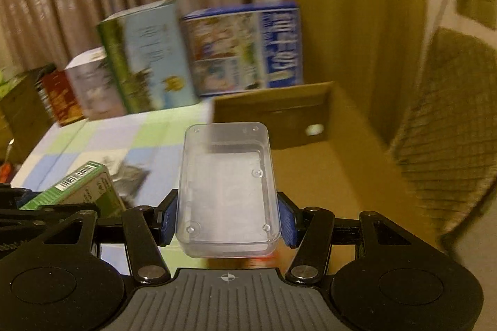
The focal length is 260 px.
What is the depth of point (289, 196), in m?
0.406
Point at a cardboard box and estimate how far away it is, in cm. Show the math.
Location: (242, 47)
Edges: (192, 53), (301, 41)
Size in pixels = sqrt((301 - 192)**2 + (53 - 41)**2) = 110 px
Actual size ~ 26.8 cm
Distance = focal length * actual size / size in pixels = 260 * 26.8 / 110 = 63.3 cm
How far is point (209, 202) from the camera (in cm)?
12.6
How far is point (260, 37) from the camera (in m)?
0.592
